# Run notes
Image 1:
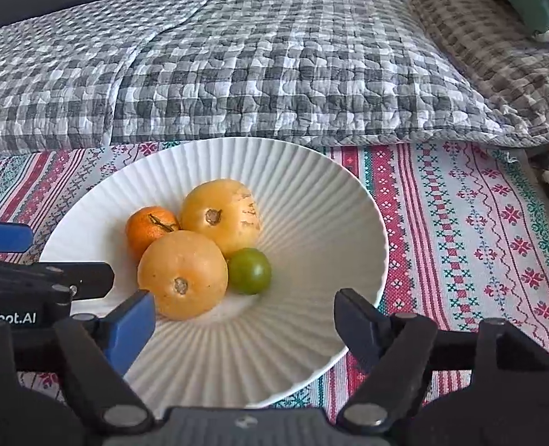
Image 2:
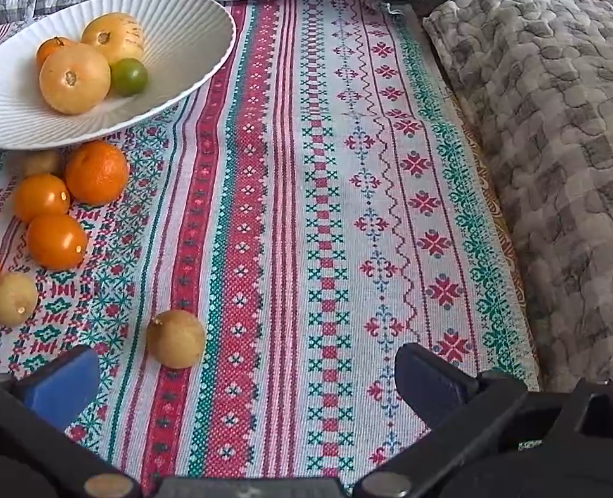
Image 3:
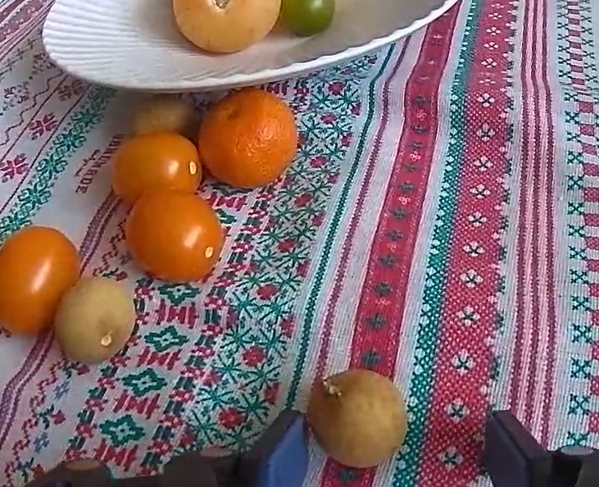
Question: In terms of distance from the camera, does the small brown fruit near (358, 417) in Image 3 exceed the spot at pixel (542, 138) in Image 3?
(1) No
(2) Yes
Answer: 1

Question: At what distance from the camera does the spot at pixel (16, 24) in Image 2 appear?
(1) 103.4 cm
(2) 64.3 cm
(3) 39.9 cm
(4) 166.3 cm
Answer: 3

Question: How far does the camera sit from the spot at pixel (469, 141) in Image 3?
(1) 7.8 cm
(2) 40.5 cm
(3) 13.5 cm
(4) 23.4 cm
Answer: 4

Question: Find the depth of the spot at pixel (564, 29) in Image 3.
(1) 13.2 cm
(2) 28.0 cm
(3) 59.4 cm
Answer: 2

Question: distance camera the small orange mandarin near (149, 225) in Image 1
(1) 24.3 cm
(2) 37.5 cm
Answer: 1

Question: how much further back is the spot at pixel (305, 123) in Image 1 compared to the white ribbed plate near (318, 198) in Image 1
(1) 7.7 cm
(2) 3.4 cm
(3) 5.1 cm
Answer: 1

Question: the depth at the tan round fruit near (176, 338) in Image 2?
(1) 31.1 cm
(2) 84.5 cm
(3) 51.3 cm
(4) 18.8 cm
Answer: 4

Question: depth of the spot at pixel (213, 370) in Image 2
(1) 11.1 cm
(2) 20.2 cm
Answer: 2

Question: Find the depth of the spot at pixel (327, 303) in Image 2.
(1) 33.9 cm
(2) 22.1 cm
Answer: 2

